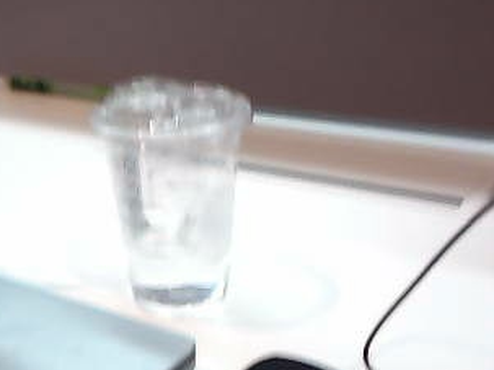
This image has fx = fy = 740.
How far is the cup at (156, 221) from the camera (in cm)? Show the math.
Physical span ≈ 13.7 cm
Edges: (144, 300), (178, 81)
Span in pixels = √((178 − 144)² + (300 − 81)²) = 222 px
Depth = focal length × physical span / span in pixels = 740 × 13.7 / 222 = 45.7 cm
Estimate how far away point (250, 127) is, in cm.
80.1
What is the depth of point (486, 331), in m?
0.42
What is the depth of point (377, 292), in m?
0.47
